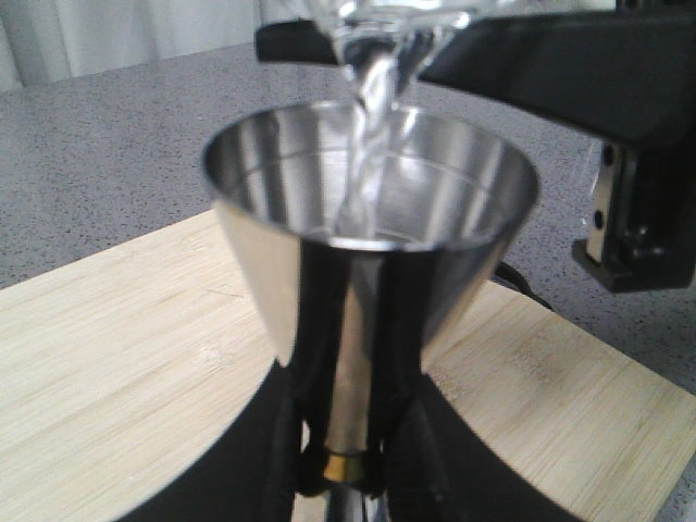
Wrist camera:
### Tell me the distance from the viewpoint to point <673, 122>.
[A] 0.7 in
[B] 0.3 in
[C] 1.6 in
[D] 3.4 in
D

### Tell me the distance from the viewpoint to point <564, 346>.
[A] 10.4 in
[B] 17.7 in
A

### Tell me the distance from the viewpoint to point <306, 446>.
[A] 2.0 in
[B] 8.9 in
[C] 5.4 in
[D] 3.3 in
D

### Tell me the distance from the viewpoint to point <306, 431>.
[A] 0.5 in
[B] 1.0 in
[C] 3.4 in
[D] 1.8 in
C

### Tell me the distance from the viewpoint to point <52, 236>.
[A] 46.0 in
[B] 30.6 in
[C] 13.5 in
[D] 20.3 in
C

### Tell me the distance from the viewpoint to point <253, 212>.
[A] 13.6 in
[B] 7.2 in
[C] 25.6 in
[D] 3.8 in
D

